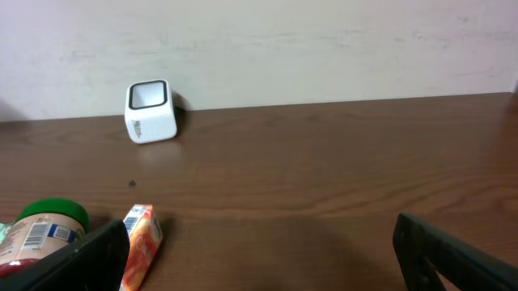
### If this photo were flipped top-to-bottom, on which side would the red packet at (141, 221) appear, right or left?
Left.

### Which direction, right or left, would you tug the jar at (51, 225) to get it farther from the middle of the image?
Left.

### A sideways reach starts at the red packet at (141, 221) and ends at the jar at (51, 225). Which image direction is that, left or right?
Left.

